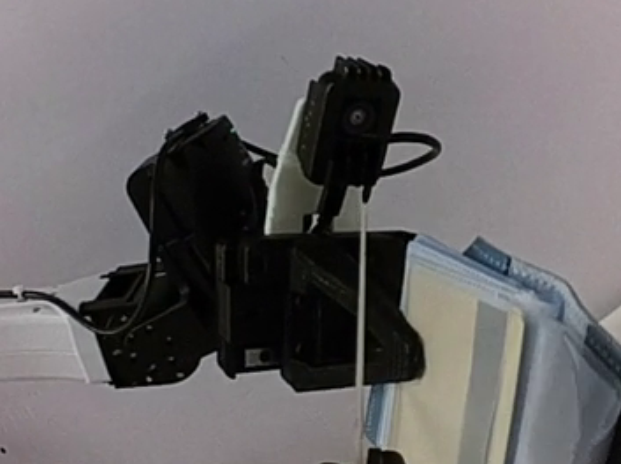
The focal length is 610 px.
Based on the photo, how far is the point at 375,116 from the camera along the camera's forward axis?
25.7cm

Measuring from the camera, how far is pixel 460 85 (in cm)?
59.2

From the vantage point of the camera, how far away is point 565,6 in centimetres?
58.4

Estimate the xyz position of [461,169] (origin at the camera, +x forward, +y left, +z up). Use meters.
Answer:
(0.614, -0.157, 0.064)

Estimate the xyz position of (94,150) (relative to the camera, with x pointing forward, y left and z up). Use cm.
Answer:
(56.5, 21.3, 7.7)

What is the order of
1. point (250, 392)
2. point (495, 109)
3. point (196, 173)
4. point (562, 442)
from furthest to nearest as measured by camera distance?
point (250, 392)
point (495, 109)
point (196, 173)
point (562, 442)

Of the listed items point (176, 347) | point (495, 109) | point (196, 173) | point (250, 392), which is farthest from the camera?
point (250, 392)

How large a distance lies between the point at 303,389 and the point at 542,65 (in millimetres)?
492

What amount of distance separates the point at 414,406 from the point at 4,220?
0.511m

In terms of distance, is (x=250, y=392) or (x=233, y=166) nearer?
(x=233, y=166)

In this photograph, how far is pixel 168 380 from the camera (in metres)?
0.356

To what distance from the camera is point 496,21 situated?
580 millimetres

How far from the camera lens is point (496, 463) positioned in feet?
0.532

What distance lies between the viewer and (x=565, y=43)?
59.4 centimetres

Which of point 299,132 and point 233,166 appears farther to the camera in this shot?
point 233,166

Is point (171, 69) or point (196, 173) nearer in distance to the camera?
point (196, 173)

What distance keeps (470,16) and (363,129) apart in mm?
390

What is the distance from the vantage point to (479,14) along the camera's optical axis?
1.890 feet

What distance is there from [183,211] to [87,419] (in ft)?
1.393

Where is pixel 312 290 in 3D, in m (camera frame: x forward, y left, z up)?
(0.245, -0.001, -0.024)

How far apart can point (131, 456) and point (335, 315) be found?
0.511m

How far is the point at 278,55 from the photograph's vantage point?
0.565 m

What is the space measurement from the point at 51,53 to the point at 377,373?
0.480 metres
